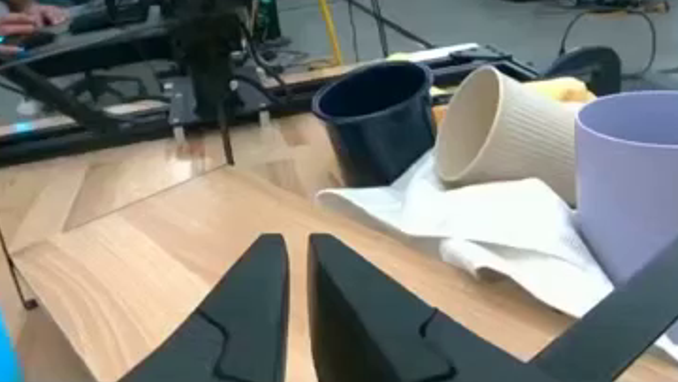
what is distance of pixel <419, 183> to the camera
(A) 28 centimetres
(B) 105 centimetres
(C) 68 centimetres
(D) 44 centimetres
(D) 44 centimetres
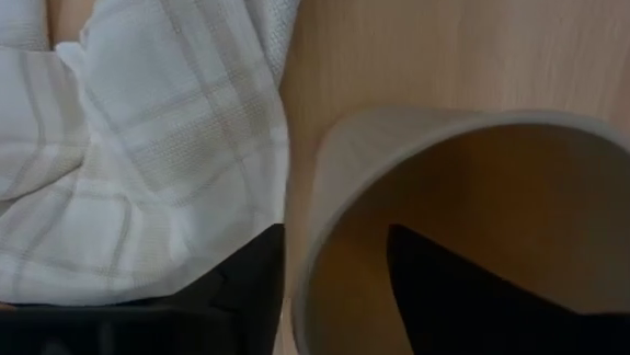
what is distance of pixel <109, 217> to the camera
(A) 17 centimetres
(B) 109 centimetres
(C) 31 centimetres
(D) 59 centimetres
(A) 17 centimetres
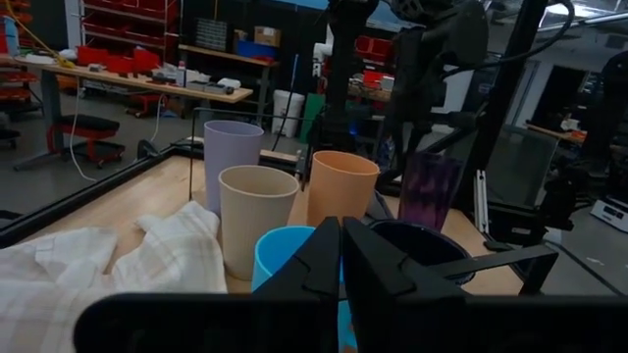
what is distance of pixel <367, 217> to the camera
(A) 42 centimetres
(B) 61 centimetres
(B) 61 centimetres
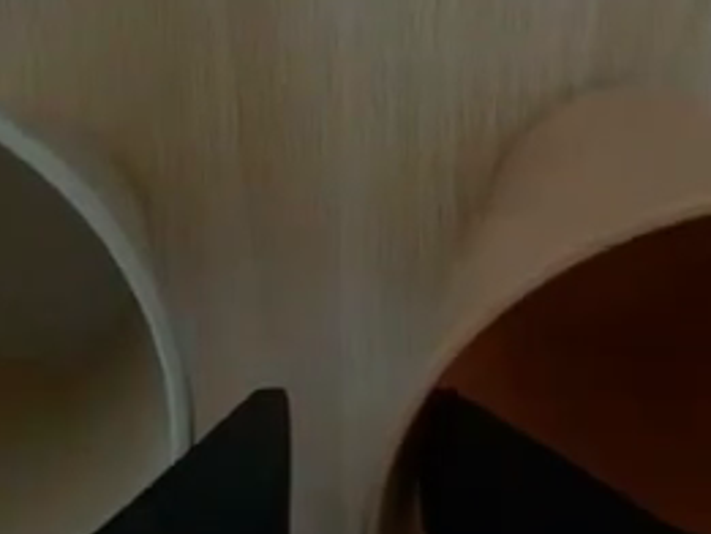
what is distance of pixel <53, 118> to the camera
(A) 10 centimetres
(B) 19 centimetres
(B) 19 centimetres
